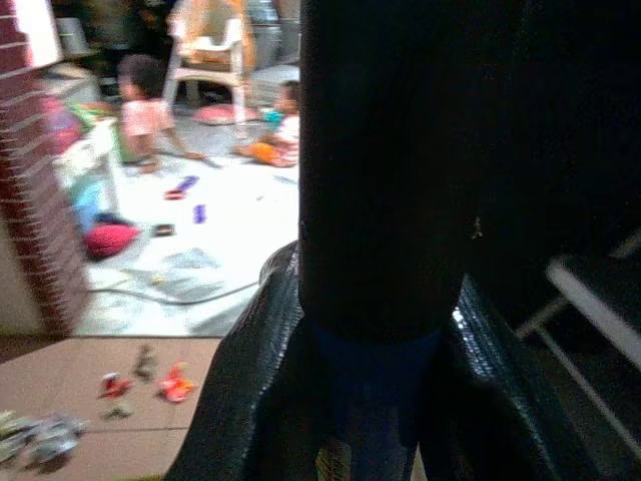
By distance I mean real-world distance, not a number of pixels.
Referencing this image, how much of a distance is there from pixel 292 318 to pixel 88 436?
1.027m

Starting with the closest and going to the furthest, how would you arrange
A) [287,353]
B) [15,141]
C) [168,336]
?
[287,353], [15,141], [168,336]

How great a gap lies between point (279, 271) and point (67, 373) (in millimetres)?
1140

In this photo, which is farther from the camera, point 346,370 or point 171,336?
point 171,336

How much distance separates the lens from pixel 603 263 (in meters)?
0.872

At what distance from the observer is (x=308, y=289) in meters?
0.061

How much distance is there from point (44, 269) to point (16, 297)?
0.135 meters

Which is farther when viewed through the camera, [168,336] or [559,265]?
[168,336]

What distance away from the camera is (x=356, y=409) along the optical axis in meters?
0.066

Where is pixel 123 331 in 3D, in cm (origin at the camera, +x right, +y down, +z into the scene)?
(-54.2, 25.9, 110.3)

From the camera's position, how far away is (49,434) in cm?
82.9

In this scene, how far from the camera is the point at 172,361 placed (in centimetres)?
103.5

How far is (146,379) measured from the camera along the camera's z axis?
98.3 cm

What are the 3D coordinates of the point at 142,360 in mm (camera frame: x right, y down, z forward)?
(-455, 313, 1023)

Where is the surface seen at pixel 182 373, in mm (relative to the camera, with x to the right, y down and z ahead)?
(-348, 340, 1006)

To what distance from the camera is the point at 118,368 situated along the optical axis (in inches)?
39.44

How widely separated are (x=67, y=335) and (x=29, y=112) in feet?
1.836

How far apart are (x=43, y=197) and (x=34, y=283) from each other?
20.9 cm

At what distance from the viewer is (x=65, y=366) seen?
0.994m

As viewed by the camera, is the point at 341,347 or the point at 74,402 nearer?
the point at 341,347

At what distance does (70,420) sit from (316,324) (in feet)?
3.431

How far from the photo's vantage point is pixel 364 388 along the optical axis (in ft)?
0.208

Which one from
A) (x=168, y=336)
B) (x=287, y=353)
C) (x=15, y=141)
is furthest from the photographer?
(x=168, y=336)
